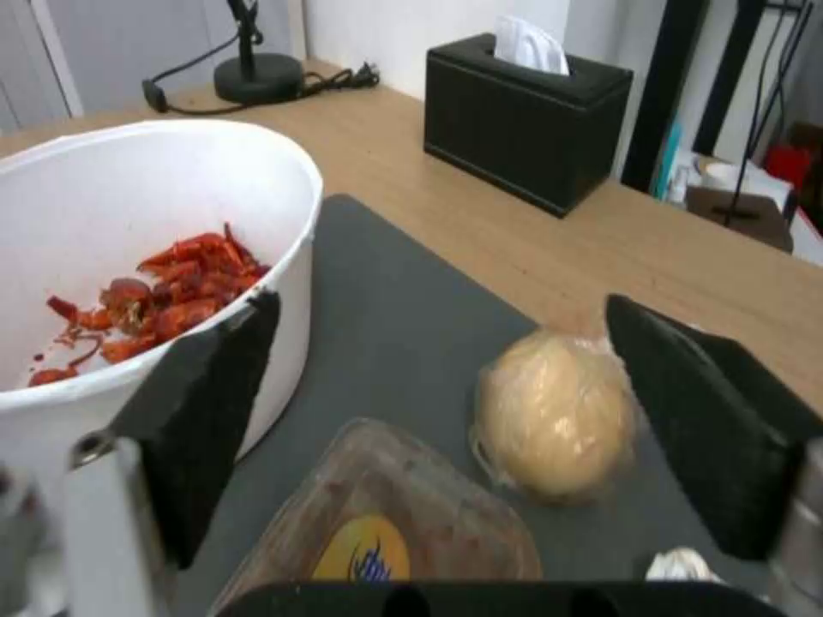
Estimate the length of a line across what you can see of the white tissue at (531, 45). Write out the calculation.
Real size ≈ 8.8 cm
Opposite edges: (496, 34), (565, 56)
Size in pixels = √((565 − 496)² + (56 − 34)²) = 72 px
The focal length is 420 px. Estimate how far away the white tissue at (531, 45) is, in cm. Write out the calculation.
Distance from the camera = focal length × real size ÷ size in pixels = 420 × 8.8 ÷ 72 = 51.3 cm
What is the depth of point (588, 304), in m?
0.346
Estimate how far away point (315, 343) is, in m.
0.308
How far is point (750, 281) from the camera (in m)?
0.370
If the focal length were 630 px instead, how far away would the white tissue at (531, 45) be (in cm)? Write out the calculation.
Distance from the camera = focal length × real size ÷ size in pixels = 630 × 8.8 ÷ 72 = 77.0 cm
